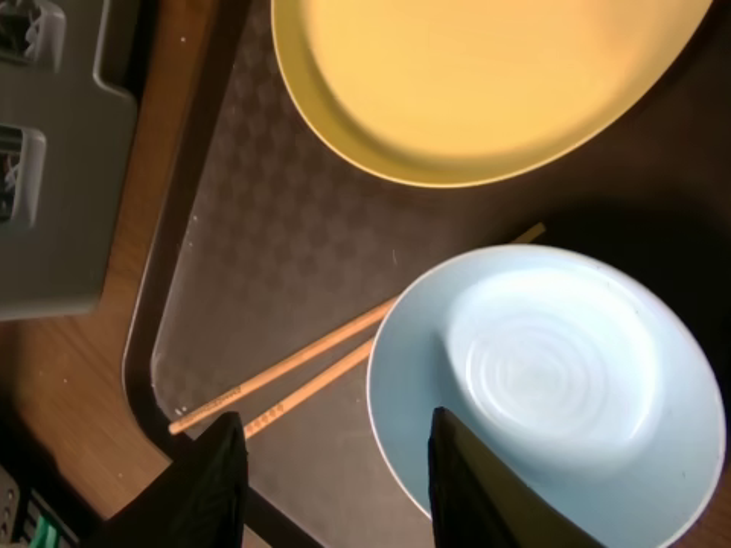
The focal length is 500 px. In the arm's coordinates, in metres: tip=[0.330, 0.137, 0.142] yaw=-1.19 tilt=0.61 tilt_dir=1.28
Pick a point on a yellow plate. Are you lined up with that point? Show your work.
Yellow plate: pixel (451, 90)
Where the gripper would land if lowered vertically: (485, 331)
Error right in the image ≈ -0.018 m
Error up in the image ≈ 0.109 m
Image right, in the arm's axes = (cos(yaw), sin(yaw)) = (cos(-1.19), sin(-1.19)) = (0.372, -0.928)
Image up, in the arm's axes = (-sin(yaw), cos(yaw)) = (0.928, 0.372)
Move = error right × image right + error up × image up = -0.018 × (0.372, -0.928) + 0.109 × (0.928, 0.372) = (0.094, 0.057) m
Target = tip + move = (0.330, 0.137) + (0.094, 0.057) = (0.424, 0.194) m
Length of the move = √(0.094² + 0.057²) = 0.110 m
Lined up (within 0.02 m)? 0.110 ≥ 0.02, so no
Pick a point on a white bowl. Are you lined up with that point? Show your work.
White bowl: pixel (530, 341)
Where the gripper would land if lowered vertically: (485, 331)
Error right in the image ≈ 0.019 m
Error up in the image ≈ -0.003 m
Image right, in the arm's axes = (cos(yaw), sin(yaw)) = (cos(-1.19), sin(-1.19)) = (0.372, -0.928)
Image up, in the arm's axes = (-sin(yaw), cos(yaw)) = (0.928, 0.372)
Move = error right × image right + error up × image up = 0.019 × (0.372, -0.928) + (-0.003) × (0.928, 0.372) = (0.004, -0.019) m
Target = tip + move = (0.330, 0.137) + (0.004, -0.019) = (0.334, 0.118) m
Length of the move = √(0.004² + (-0.019)²) = 0.019 m
Lined up (within 0.02 m)? 0.019 < 0.02, so yes
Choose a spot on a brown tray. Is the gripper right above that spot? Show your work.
Brown tray: pixel (296, 238)
Where the gripper would land if lowered vertically: (485, 331)
Error right in the image ≈ -0.105 m
Error up in the image ≈ 0.042 m
Image right, in the arm's axes = (cos(yaw), sin(yaw)) = (cos(-1.19), sin(-1.19)) = (0.372, -0.928)
Image up, in the arm's axes = (-sin(yaw), cos(yaw)) = (0.928, 0.372)
Move = error right × image right + error up × image up = -0.105 × (0.372, -0.928) + 0.042 × (0.928, 0.372) = (0.000, 0.113) m
Target = tip + move = (0.330, 0.137) + (0.000, 0.113) = (0.330, 0.250) m
Length of the move = √(0.000² + 0.113²) = 0.113 m
Lined up (within 0.02 m)? 0.113 ≥ 0.02, so no
